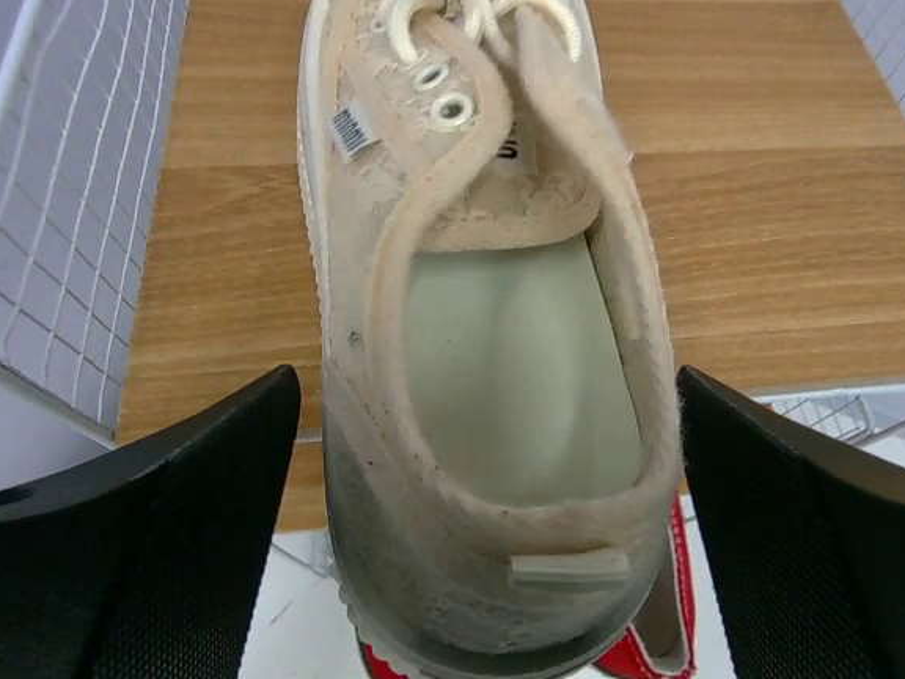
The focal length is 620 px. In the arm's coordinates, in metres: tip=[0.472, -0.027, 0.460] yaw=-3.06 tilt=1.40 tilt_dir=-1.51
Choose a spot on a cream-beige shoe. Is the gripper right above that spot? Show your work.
Cream-beige shoe: at (483, 318)
Going straight down, the gripper lands at: (485, 380)
Offset right in the image ≈ -0.003 m
Offset up in the image ≈ -0.001 m
Image right, in the arm's axes = (cos(yaw), sin(yaw)) = (cos(-3.06), sin(-3.06)) = (-0.997, -0.082)
Image up, in the arm's axes = (-sin(yaw), cos(yaw)) = (0.082, -0.997)
Move = offset right × image right + offset up × image up = -0.003 × (-0.997, -0.082) + (-0.001) × (0.082, -0.997) = (0.003, 0.001) m
Target = tip + move = (0.472, -0.027) + (0.003, 0.001) = (0.475, -0.026) m
Length of the move = √(0.003² + 0.001²) = 0.003 m
Lined up (within 0.02 m)? 0.003 < 0.02, so yes
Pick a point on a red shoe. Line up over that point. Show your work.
Red shoe: at (648, 656)
Going straight down, the gripper lands at: (485, 380)
Offset right in the image ≈ 0.075 m
Offset up in the image ≈ -0.059 m
Image right, in the arm's axes = (cos(yaw), sin(yaw)) = (cos(-3.06), sin(-3.06)) = (-0.997, -0.082)
Image up, in the arm's axes = (-sin(yaw), cos(yaw)) = (0.082, -0.997)
Move = offset right × image right + offset up × image up = 0.075 × (-0.997, -0.082) + (-0.059) × (0.082, -0.997) = (-0.080, 0.053) m
Target = tip + move = (0.472, -0.027) + (-0.080, 0.053) = (0.392, 0.026) m
Length of the move = √((-0.080)² + 0.053²) = 0.096 m
Lined up to begin with (within 0.02 m)? 0.096 ≥ 0.02, so no
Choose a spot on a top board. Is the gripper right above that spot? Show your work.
Top board: at (781, 129)
Going straight down, the gripper lands at: (485, 380)
Offset right in the image ≈ 0.119 m
Offset up in the image ≈ 0.122 m
Image right, in the arm's axes = (cos(yaw), sin(yaw)) = (cos(-3.06), sin(-3.06)) = (-0.997, -0.082)
Image up, in the arm's axes = (-sin(yaw), cos(yaw)) = (0.082, -0.997)
Move = offset right × image right + offset up × image up = 0.119 × (-0.997, -0.082) + 0.122 × (0.082, -0.997) = (-0.109, -0.131) m
Target = tip + move = (0.472, -0.027) + (-0.109, -0.131) = (0.363, -0.158) m
Length of the move = √((-0.109)² + (-0.131)²) = 0.170 m
Lined up (within 0.02 m)? 0.170 ≥ 0.02, so no
